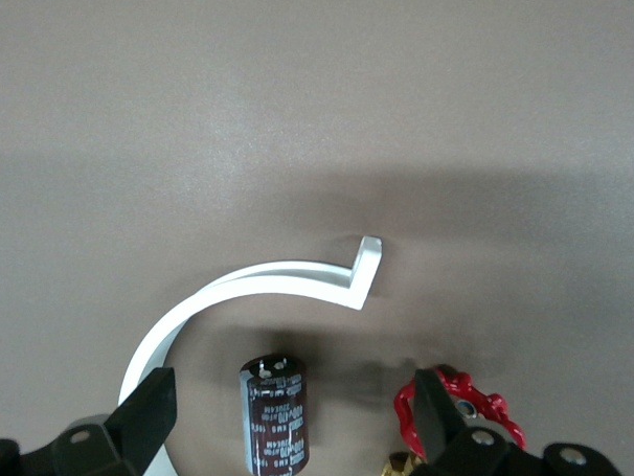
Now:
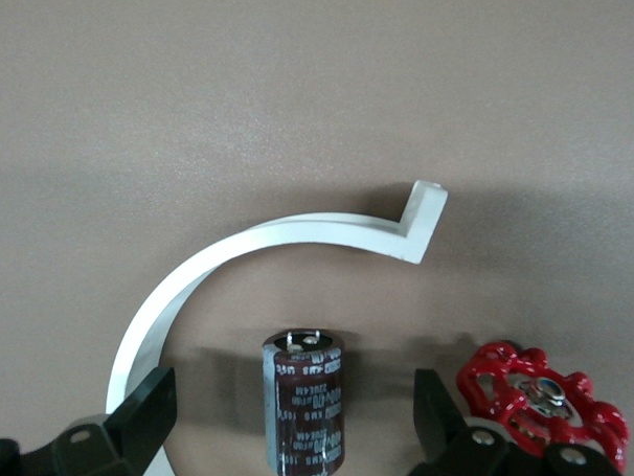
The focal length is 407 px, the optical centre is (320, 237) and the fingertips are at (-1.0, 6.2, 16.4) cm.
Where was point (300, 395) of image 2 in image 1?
[268, 413]
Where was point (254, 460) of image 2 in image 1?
[239, 460]
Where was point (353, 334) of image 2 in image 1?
[316, 358]
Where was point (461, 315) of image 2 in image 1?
[405, 343]
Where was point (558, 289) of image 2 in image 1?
[485, 322]
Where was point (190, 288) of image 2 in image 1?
[182, 324]
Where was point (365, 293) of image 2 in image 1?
[325, 325]
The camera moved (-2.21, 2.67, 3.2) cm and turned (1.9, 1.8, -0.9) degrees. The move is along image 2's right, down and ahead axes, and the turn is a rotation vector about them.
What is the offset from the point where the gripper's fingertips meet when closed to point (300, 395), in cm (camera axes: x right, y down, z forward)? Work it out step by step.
Match in image 1: (268, 413)
Lens distortion: small
Without the rotation = (268, 413) rotated by (-1.9, -1.8, 0.9) degrees = (251, 429)
Shift in x = 251 - 300 = -49 px
Pixels from centre = 251 - 320 = -69 px
Depth = (focal length * move right - pixels from centre * move ahead) / shift = (407 * (-2.21) - (-69) * 3.2) / (-49) = (-899.47 - (-220.8)) / (-49) = -678.67 / (-49) = 13.9 cm
Right of the camera = (x - centre x) * depth / focal length = (300 - 320) * 13.9 / 407 = -0.7 cm
Down from the camera = (y - centre y) * depth / focal length = (395 - 237) * 13.9 / 407 = 5.4 cm
Offset = (right, down, depth) - fingertips = (-0.7, 5.4, 13.9) - (-1.0, 6.2, 16.4) = (0.3, -0.8, -2.5) cm
Between the fingers? maybe
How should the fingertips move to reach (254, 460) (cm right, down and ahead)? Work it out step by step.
Match in image 1: (239, 460)
Lens distortion: small
Without the rotation = (239, 460) rotated by (-1.9, -1.8, 0.9) degrees = (220, 478)
Shift in x = 220 - 254 = -34 px
Pixels from centre = 220 - 320 = -100 px
Depth = (focal length * move right - pixels from centre * move ahead) / shift = (407 * (-2.21) - (-100) * 3.2) / (-34) = (-899.47 - (-320)) / (-34) = -579.47 / (-34) = 17.0 cm
Right of the camera = (x - centre x) * depth / focal length = (254 - 320) * 17.0 / 407 = -2.8 cm
Down from the camera = (y - centre y) * depth / focal length = (460 - 237) * 17.0 / 407 = 9.3 cm
Offset = (right, down, depth) - fingertips = (-2.8, 9.3, 17.0) - (-1.0, 6.2, 16.4) = (-1.8, 3.1, 0.6) cm
Between the fingers? no
